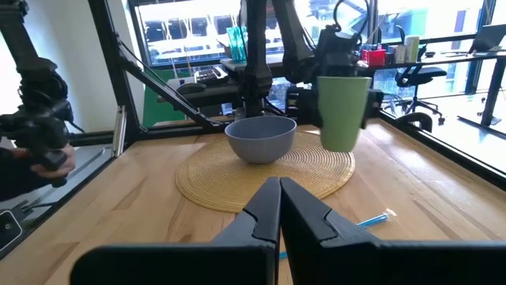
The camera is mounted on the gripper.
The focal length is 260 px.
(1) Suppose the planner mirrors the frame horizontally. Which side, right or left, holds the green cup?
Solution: Left
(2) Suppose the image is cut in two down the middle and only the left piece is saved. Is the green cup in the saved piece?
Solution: No
